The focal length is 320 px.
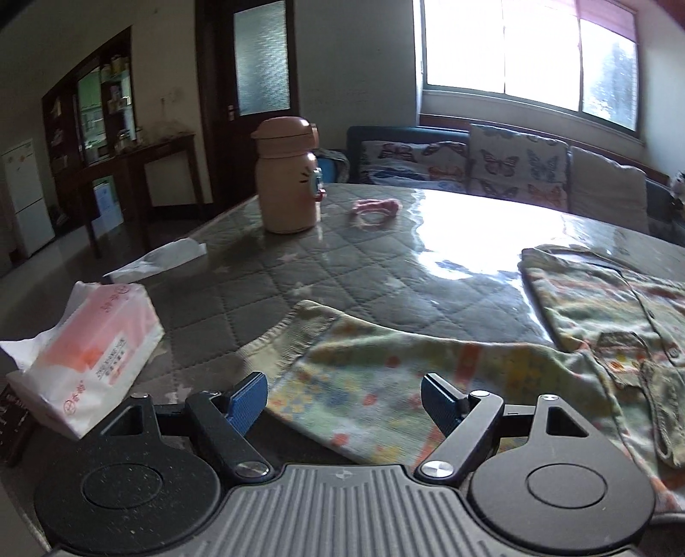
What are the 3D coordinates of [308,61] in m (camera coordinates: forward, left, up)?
(1.639, 0.243, 1.566)

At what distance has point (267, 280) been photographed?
12.44 inches

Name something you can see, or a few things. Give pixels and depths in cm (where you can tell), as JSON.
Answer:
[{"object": "peach cartoon bottle", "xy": [288, 189], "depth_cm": 38.0}, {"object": "ribbed cuff", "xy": [300, 330], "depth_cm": 23.7}, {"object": "pink hair band", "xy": [377, 208]}, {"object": "loose white tissue", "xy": [159, 259], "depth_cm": 36.1}, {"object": "pink tissue pack", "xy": [90, 356], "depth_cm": 15.3}]

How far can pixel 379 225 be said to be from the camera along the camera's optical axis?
0.426 metres

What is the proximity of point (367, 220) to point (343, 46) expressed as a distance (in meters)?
1.847

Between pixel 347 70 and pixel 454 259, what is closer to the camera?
pixel 454 259

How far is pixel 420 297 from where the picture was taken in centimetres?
28.2

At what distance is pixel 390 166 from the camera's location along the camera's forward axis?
1632 mm

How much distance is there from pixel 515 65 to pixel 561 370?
285.5 cm

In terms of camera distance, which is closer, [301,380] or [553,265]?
[301,380]

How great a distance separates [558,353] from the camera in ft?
0.614

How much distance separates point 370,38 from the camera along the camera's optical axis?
147.1 cm

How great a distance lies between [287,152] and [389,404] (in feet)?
1.043

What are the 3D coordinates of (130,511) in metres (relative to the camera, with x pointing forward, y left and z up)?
(0.039, 0.039, -0.039)

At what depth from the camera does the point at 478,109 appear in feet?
6.558

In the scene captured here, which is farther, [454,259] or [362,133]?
[362,133]

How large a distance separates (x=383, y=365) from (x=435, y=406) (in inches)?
3.63

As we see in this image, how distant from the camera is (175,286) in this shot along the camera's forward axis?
0.314 m
